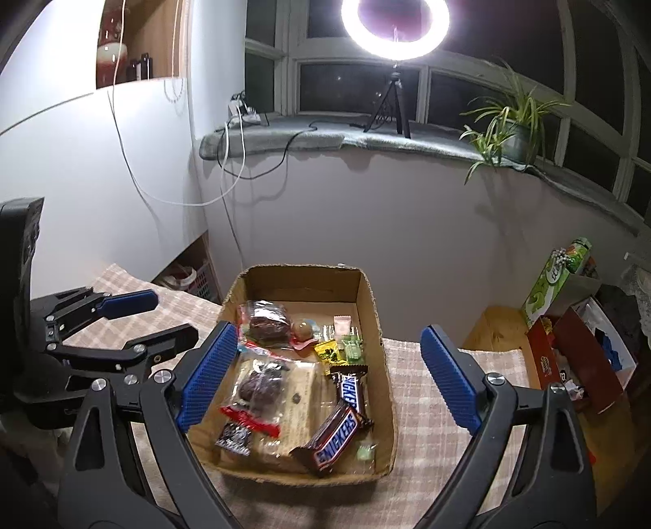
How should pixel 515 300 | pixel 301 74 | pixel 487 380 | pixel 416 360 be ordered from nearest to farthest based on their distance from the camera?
1. pixel 487 380
2. pixel 416 360
3. pixel 515 300
4. pixel 301 74

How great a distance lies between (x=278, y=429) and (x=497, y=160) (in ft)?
1.823

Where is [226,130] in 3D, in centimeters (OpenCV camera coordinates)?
(-27.6, -34.6, 58.6)

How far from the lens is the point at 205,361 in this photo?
8.0cm

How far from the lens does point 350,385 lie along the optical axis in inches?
9.02

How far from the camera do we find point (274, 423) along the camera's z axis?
0.171 metres

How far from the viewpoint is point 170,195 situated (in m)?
0.590

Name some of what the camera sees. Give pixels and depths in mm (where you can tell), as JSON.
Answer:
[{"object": "cardboard box", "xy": [372, 309], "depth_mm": 276}, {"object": "ring light", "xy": [396, 29]}]

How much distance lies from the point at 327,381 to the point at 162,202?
61.4 centimetres

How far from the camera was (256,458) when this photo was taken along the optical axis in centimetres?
15.5

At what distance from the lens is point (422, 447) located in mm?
187

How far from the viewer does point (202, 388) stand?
0.074 m

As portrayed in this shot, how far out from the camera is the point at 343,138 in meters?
0.522

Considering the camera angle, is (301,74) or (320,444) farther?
(301,74)

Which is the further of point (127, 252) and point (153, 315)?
point (127, 252)

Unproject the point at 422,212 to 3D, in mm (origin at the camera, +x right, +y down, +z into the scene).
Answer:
(233, -109, 579)

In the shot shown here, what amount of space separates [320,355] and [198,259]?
0.740 meters

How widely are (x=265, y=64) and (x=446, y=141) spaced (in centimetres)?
94.1
